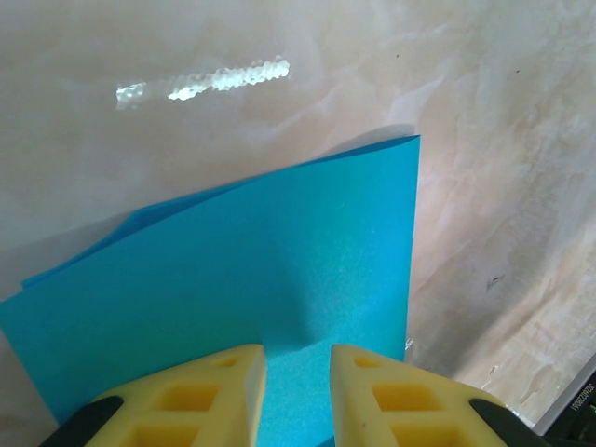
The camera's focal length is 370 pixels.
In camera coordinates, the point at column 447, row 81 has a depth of 9.9 cm.
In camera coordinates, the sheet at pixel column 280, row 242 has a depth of 8.2 cm.
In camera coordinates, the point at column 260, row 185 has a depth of 7.4 cm.
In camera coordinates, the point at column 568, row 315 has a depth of 25.3 cm.
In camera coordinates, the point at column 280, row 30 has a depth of 6.7 cm.
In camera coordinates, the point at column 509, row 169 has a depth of 13.6 cm.
